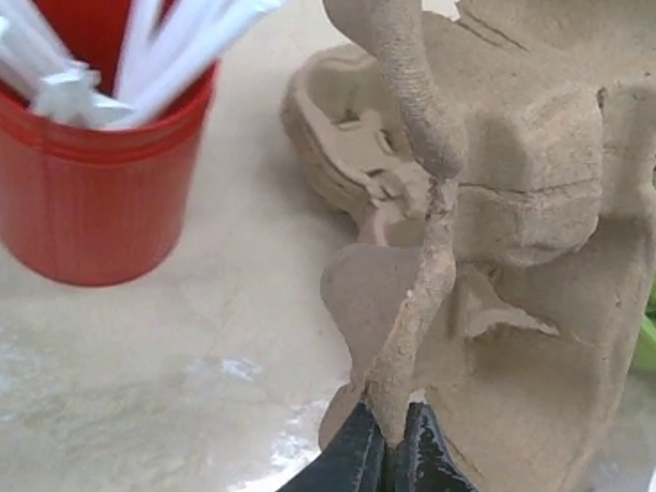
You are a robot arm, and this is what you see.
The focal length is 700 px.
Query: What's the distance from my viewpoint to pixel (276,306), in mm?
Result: 454 millimetres
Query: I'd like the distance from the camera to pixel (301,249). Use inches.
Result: 18.8 inches
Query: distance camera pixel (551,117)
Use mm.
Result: 123 millimetres
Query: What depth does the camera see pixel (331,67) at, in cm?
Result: 46.3 centimetres
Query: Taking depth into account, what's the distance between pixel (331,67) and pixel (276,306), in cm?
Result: 15.8 centimetres
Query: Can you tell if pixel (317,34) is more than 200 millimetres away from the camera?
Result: yes
